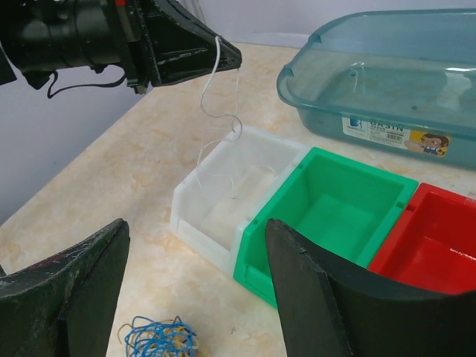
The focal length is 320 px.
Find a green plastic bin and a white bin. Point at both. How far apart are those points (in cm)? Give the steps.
Green plastic bin: pixel (341, 198), depth ≈ 41.3 cm
White bin: pixel (258, 159), depth ≈ 48.5 cm
Offset across the image ≈ 11.1 cm
Depth offset = 48.5 − 41.3 = 7.2 cm
Distance = √(offset across the image² + depth offset²) = √(11.1² + 7.2²) = 13.2 cm
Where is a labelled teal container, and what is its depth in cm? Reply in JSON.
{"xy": [400, 81], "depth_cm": 52.4}
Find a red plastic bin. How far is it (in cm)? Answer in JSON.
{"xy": [451, 249], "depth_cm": 33.8}
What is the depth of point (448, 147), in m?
0.370
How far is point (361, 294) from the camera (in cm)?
6.4
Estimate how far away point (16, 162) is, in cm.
66.3
